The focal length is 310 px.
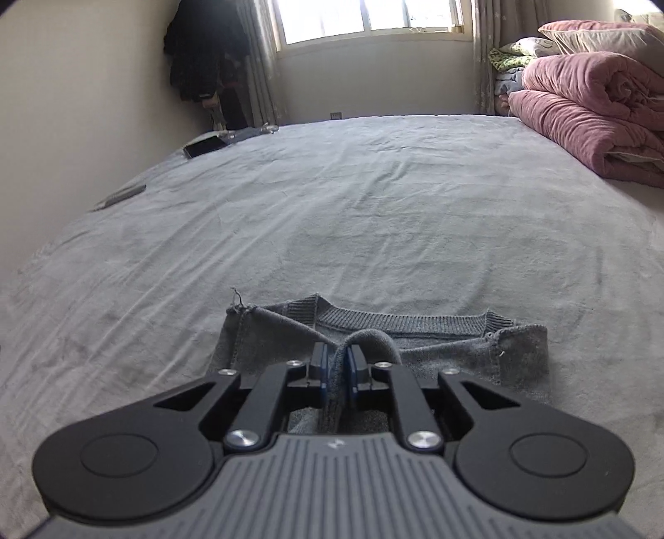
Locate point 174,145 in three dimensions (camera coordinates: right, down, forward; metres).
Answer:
(-1.129, -0.923, 1.846)

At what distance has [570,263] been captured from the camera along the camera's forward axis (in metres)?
0.27

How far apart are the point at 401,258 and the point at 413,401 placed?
0.873 feet

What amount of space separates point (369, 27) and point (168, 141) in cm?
165.9

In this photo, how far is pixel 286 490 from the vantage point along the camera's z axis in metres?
0.04

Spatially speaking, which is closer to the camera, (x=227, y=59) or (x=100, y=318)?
(x=100, y=318)

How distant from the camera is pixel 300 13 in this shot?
1.73 m

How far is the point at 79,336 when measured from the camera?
0.29 m

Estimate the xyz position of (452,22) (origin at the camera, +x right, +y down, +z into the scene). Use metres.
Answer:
(0.840, -1.778, 1.495)

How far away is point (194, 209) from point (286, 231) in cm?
25.9

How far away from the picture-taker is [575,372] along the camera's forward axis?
0.17 meters

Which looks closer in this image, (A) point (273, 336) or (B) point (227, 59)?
(A) point (273, 336)

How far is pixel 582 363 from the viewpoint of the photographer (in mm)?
179

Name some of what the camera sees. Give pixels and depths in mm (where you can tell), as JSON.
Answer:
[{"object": "folded pink quilt", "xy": [587, 115]}, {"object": "dark phone", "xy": [205, 146], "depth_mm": 1173}, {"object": "grey bedspread", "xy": [332, 199], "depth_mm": 479}, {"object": "sweater", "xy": [448, 356], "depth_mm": 197}]

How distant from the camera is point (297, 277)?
0.33 meters

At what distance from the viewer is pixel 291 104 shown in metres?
2.07

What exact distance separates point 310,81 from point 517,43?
4.788 ft
